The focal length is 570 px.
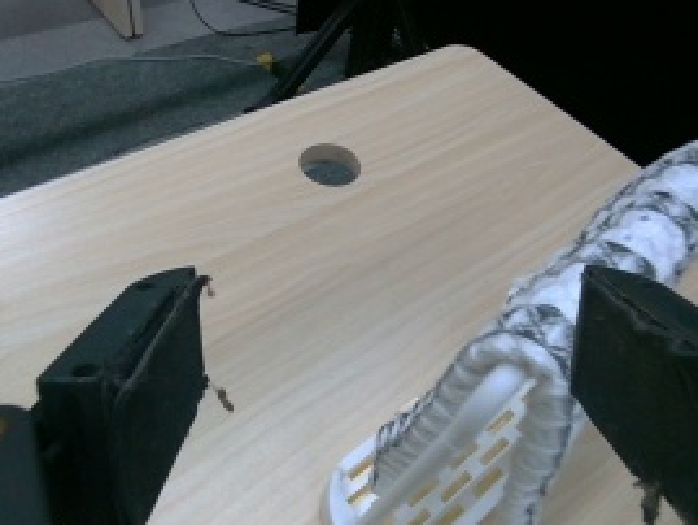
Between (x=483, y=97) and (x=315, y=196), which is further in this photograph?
(x=483, y=97)

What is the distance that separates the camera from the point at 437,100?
0.526 metres

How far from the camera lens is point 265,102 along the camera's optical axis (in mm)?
1420

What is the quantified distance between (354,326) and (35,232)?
0.217 m

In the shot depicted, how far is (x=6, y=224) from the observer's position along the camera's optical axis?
365 millimetres

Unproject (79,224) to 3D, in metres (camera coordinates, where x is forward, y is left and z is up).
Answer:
(0.374, 0.180, 0.025)

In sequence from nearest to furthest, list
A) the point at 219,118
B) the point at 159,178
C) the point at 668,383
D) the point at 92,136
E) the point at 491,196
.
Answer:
1. the point at 668,383
2. the point at 159,178
3. the point at 491,196
4. the point at 92,136
5. the point at 219,118

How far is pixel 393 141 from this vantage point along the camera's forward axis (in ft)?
1.566

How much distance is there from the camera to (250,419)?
0.310 meters

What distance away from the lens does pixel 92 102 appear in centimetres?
137.7

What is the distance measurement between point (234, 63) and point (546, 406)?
1.582 meters

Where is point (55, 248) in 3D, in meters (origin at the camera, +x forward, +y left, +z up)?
(0.359, 0.188, 0.009)

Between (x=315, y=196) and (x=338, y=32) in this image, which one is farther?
(x=338, y=32)

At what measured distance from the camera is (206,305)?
0.351 metres

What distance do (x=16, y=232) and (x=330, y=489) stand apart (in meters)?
0.260

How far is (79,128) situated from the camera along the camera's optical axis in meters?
1.314

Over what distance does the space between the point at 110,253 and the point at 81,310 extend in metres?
0.045

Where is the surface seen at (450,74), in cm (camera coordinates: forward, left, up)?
(55.6, -10.0, 18.6)

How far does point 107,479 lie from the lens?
0.065 m

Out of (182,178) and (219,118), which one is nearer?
(182,178)

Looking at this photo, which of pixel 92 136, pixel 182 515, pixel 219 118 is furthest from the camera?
pixel 219 118

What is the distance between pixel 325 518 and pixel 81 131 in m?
1.282

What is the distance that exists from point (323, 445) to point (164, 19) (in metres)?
1.643
